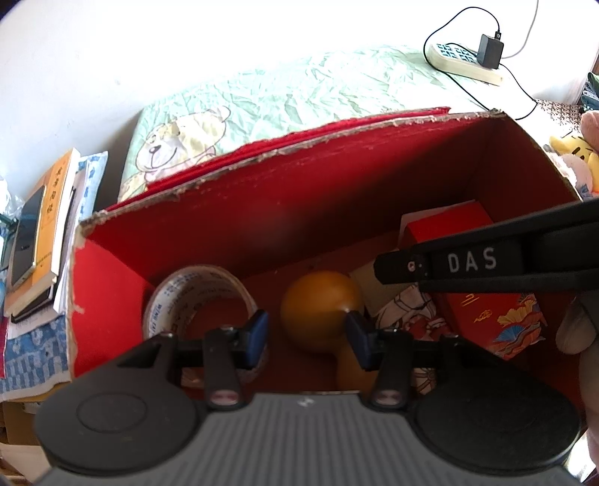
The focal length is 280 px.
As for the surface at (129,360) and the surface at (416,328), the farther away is the surface at (416,328).
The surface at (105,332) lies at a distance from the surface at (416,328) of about 18.5 centimetres.
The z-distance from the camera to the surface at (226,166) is 12.7 centimetres.
